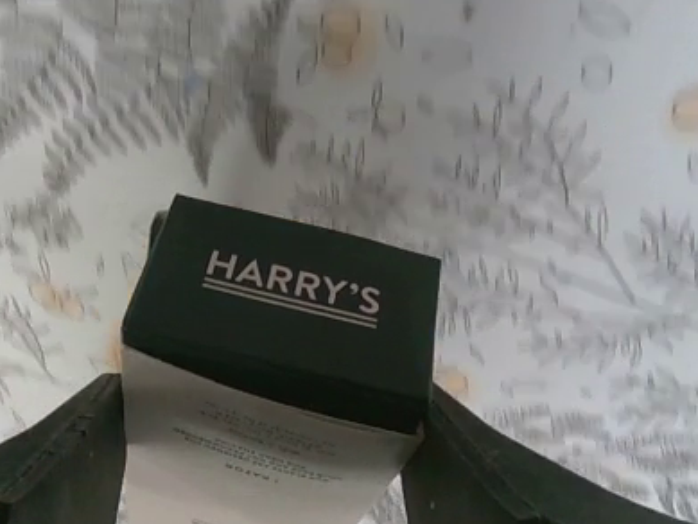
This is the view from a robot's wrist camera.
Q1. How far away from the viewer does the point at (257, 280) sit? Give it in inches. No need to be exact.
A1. Around 5 in.

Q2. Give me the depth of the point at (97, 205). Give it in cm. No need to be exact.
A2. Around 19 cm.

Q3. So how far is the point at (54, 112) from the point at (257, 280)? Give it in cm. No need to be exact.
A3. Around 10 cm.

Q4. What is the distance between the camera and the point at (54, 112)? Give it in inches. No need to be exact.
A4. Around 7 in.

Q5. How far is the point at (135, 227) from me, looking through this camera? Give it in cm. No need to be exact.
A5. Around 20 cm.

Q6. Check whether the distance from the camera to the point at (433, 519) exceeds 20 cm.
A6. No.

